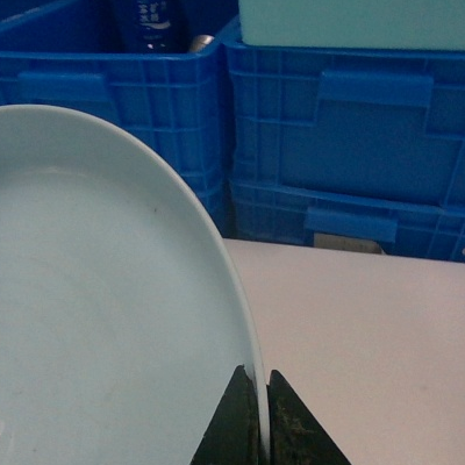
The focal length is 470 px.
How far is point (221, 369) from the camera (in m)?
0.103
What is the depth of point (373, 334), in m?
0.444
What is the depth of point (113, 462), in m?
0.112
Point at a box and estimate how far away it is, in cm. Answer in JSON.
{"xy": [419, 127], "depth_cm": 46.4}
